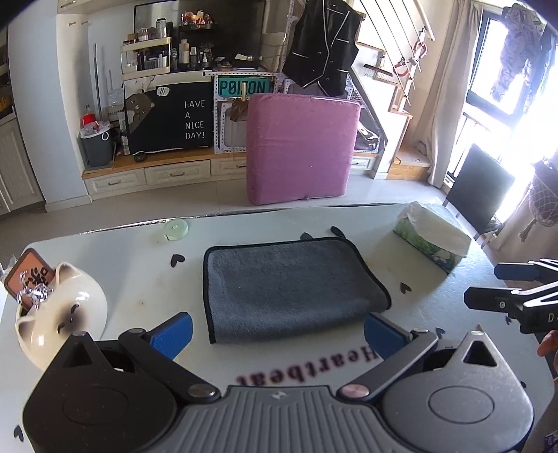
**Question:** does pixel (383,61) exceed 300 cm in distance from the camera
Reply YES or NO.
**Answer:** NO

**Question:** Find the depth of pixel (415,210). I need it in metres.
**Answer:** 0.523 m

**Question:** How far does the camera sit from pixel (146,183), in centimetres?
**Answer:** 168.7 cm

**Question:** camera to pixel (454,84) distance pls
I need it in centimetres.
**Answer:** 173.1 cm

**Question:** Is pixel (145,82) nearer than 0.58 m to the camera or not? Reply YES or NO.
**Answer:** NO

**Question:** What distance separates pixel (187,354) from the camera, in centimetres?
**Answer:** 34.0 cm

